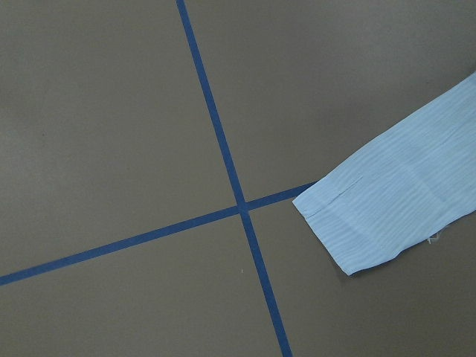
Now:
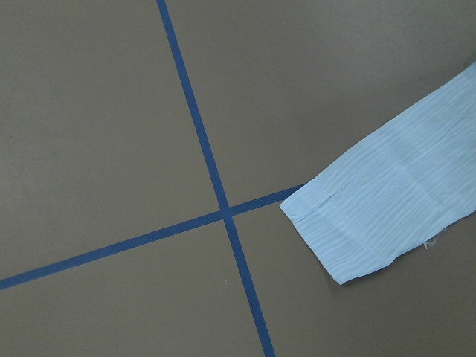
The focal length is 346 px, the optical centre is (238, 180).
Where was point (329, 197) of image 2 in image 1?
[339, 194]
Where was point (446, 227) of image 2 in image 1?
[449, 223]
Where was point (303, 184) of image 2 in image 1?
[314, 182]
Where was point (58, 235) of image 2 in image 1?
[87, 226]
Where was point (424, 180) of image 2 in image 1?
[429, 179]
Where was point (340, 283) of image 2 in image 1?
[348, 274]
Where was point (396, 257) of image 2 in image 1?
[401, 251]
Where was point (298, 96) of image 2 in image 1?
[311, 99]
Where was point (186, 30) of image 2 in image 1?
[206, 35]
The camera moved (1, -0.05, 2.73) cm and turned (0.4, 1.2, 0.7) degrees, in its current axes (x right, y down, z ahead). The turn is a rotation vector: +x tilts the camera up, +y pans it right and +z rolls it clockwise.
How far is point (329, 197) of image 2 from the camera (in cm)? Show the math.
Match in image 1: (339, 194)
Lens distortion: small
Without the rotation = (339, 194) rotated by (-0.4, -1.2, -0.7) degrees = (331, 195)
Disparity in x = 331 - 329 = 2 px, too small to triangulate
Depth by eye ≈ 36.2 cm
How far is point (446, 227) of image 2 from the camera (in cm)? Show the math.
Match in image 1: (449, 223)
Lens distortion: small
Without the rotation = (449, 223) rotated by (-0.4, -1.2, -0.7) degrees = (440, 222)
Disparity in x = 440 - 446 = -6 px, too small to triangulate
Depth by eye ≈ 35.3 cm
